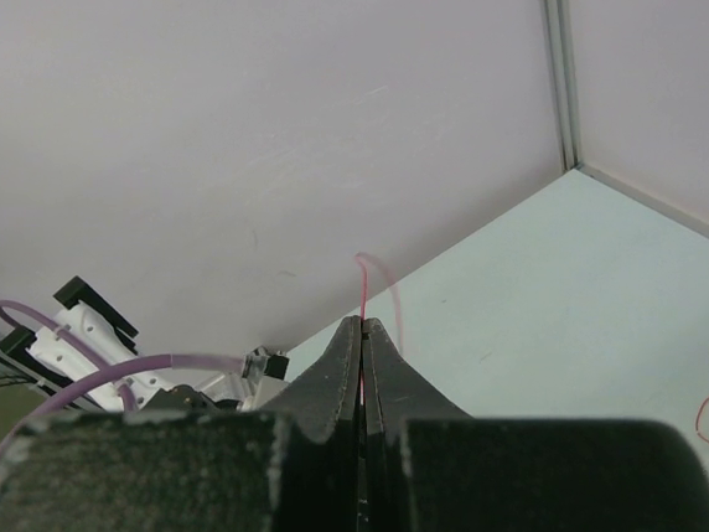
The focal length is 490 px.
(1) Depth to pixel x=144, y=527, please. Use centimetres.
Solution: Roughly 2.9 centimetres from the viewpoint.
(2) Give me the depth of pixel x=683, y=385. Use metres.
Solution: About 0.597 metres from the camera.
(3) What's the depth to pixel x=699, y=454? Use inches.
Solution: About 21.3 inches.
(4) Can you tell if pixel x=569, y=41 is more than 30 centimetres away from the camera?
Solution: Yes
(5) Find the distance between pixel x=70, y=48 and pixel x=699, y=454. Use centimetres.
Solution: Somewhere around 88.5 centimetres.
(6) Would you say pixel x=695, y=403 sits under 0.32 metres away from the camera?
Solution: No
